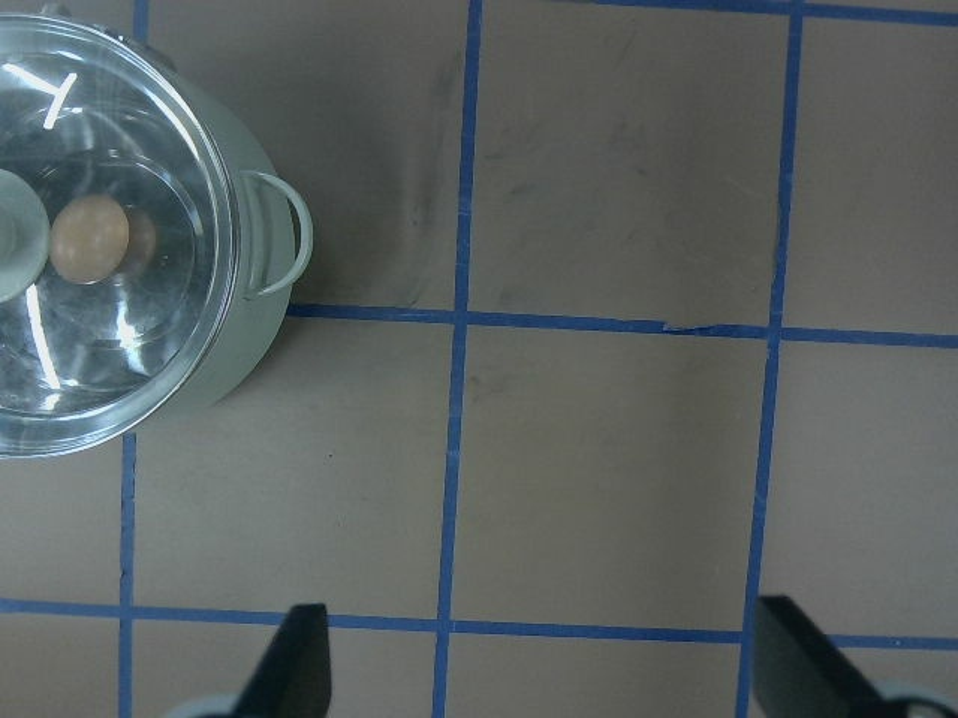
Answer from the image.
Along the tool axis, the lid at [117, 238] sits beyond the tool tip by 29.5 cm.
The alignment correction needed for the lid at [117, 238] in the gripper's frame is 24.7 cm to the left and 10.9 cm up.
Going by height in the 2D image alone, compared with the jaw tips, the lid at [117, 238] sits higher.
